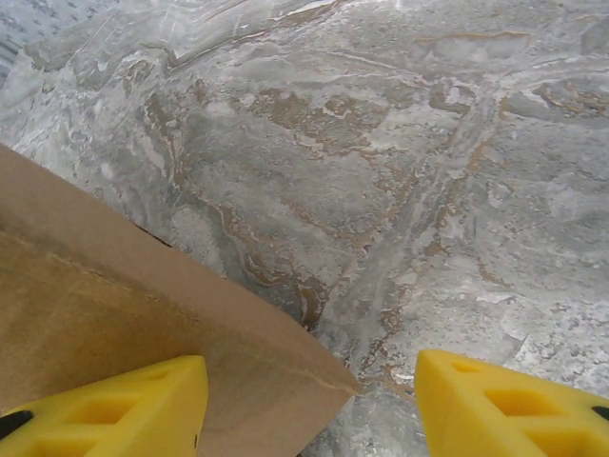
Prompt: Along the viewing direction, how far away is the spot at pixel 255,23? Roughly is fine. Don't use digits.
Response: Thirty-four centimetres

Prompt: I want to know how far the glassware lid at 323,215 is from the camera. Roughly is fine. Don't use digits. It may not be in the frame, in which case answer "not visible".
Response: not visible

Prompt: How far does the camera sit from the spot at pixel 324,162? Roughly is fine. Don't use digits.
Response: Twenty-five centimetres

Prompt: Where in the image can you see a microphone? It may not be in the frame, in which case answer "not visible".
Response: not visible

